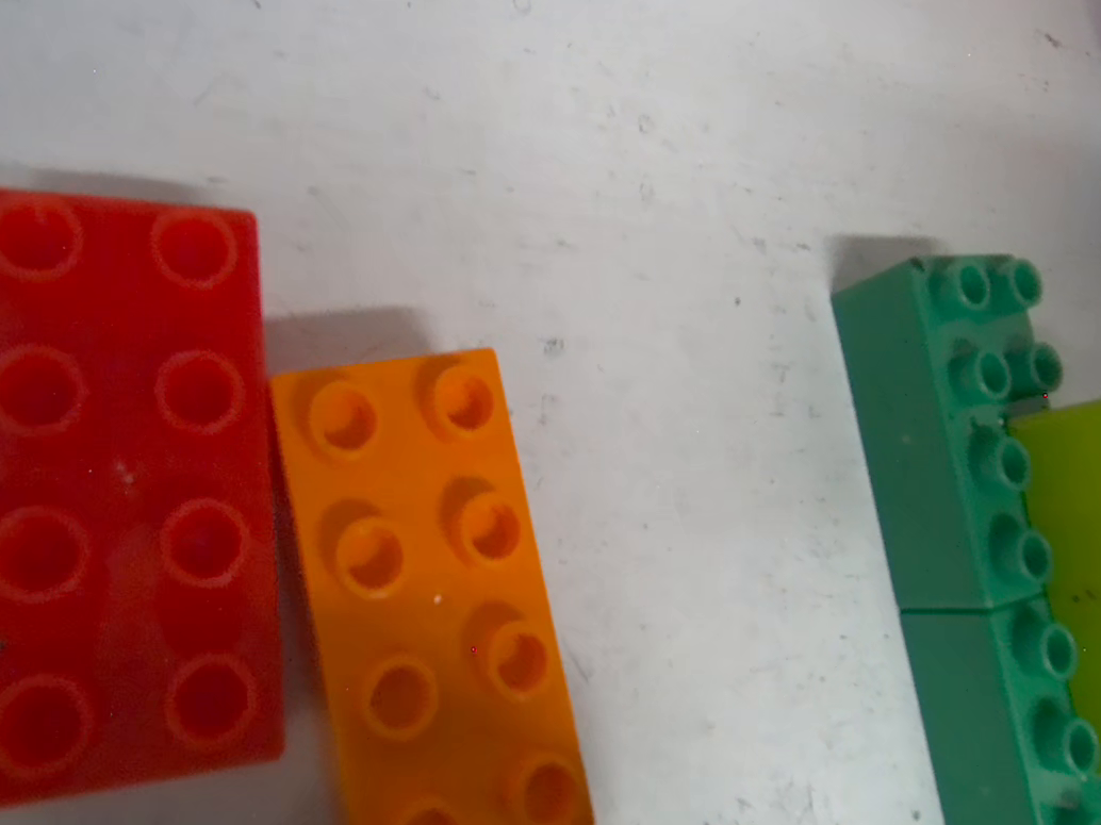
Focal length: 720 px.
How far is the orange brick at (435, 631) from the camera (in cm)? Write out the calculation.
Real size ≈ 3.1 cm
Endpoints: (316, 651), (551, 612)
Size in the image = sqrt((551 - 316)^2 + (651 - 612)^2) = 238 px
Distance from the camera = focal length * real size / size in the image = 720 * 3.1 / 238 = 9.4 cm
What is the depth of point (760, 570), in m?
0.137
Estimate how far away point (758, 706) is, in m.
0.133
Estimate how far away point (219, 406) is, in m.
0.084
